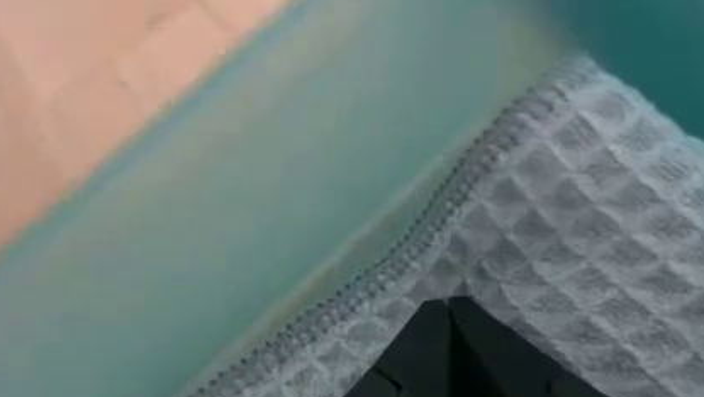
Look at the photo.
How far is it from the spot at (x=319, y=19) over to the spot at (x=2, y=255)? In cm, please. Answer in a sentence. They're about 9.6 cm apart.
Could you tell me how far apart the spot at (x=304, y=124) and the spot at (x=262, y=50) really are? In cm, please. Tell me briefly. About 2.4 cm apart.
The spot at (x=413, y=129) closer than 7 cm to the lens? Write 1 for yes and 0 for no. 0
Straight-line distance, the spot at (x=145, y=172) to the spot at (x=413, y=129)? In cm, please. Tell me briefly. ~6.5 cm
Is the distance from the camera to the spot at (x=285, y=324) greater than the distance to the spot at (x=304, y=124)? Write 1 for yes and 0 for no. 0
